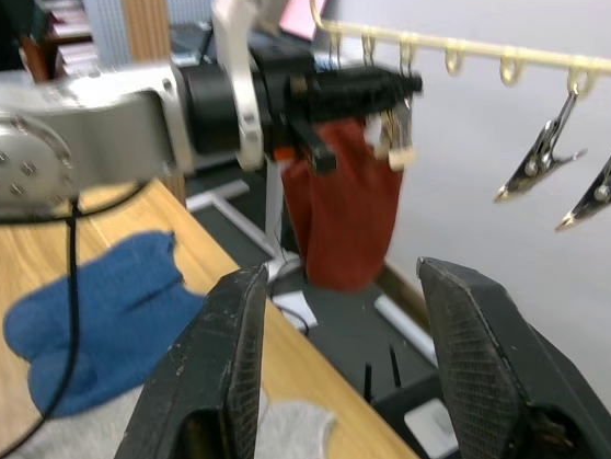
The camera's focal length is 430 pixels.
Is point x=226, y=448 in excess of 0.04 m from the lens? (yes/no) yes
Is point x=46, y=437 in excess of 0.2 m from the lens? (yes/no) yes
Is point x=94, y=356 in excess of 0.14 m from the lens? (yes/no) yes
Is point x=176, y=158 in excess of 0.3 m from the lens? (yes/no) no
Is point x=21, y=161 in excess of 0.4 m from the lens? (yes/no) no
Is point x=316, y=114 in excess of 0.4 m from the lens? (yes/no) no
